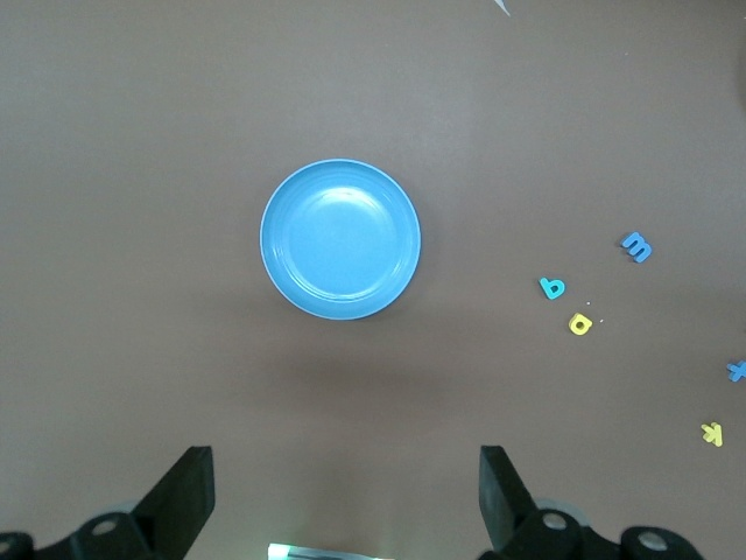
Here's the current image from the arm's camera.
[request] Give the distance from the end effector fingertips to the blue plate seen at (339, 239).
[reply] 429 mm
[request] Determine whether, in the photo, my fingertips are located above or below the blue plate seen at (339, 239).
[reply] below
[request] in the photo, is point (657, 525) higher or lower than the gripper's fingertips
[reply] lower
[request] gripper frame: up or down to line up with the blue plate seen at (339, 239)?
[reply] up
